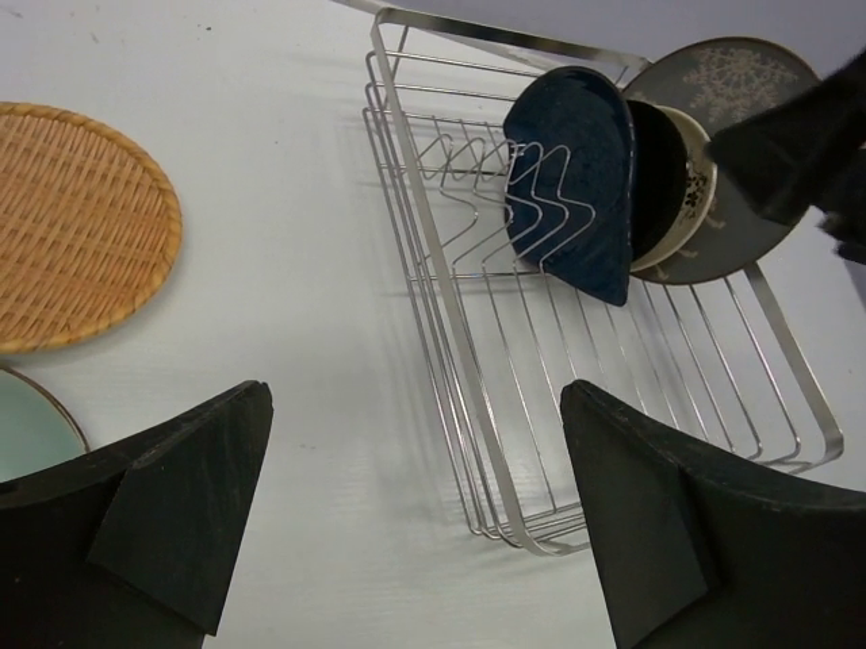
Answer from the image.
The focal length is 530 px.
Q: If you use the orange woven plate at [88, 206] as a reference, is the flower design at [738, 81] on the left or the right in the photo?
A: right
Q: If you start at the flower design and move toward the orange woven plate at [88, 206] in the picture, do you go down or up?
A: down
